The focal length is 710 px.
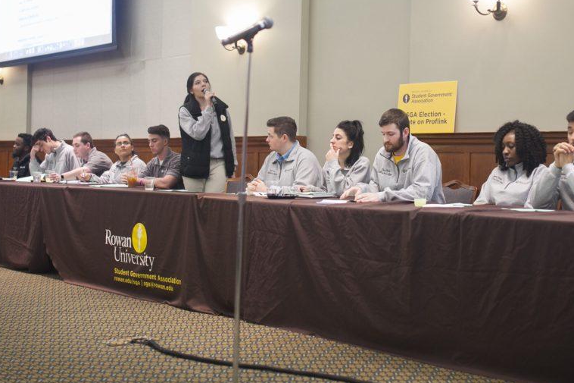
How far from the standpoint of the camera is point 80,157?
7264mm

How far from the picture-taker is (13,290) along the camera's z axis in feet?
15.1

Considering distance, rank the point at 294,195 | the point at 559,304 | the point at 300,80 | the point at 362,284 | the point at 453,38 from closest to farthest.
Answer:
the point at 559,304 → the point at 362,284 → the point at 294,195 → the point at 453,38 → the point at 300,80

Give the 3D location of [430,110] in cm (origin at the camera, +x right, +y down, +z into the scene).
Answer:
(107, -60, 524)

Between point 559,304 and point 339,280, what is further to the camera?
point 339,280

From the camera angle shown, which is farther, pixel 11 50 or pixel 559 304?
pixel 11 50

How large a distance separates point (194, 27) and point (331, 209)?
455 centimetres

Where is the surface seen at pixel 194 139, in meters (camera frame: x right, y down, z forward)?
(-0.62, -0.35, 4.83)

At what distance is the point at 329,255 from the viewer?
3.19 m

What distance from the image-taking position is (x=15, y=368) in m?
2.86

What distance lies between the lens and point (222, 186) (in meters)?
5.01

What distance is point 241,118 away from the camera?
6685mm

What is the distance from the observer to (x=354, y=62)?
5.92m

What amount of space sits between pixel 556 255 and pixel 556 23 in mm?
2655

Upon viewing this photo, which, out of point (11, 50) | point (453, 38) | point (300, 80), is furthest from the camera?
point (11, 50)

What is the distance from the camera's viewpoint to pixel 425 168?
12.4 ft

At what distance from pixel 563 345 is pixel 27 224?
3962 millimetres

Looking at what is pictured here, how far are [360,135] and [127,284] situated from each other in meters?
1.69

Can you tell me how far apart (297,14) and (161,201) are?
281 cm

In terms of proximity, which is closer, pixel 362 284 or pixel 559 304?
pixel 559 304

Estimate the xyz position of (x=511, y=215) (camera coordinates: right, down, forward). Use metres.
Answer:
(0.84, 0.09, 2.64)

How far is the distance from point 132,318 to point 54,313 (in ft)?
1.46

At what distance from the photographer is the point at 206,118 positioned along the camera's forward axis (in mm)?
4800
